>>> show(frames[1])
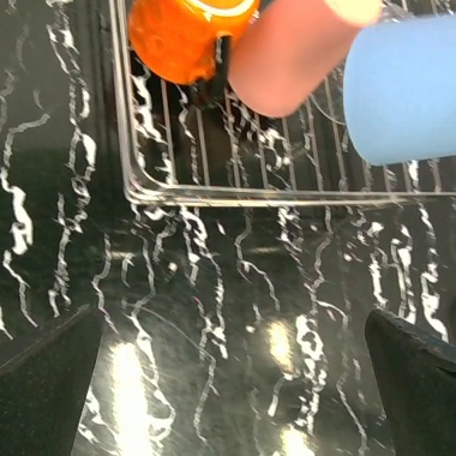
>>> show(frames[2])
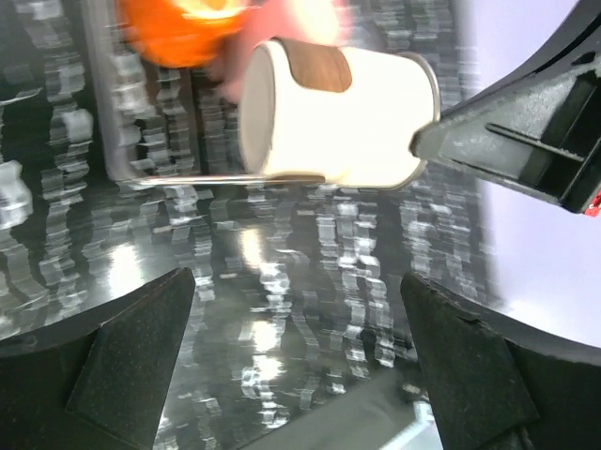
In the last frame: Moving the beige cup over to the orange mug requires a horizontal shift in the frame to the left.
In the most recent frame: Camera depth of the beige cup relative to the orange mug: closer.
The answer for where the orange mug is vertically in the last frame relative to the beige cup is up.
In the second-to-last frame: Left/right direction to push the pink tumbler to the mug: left.
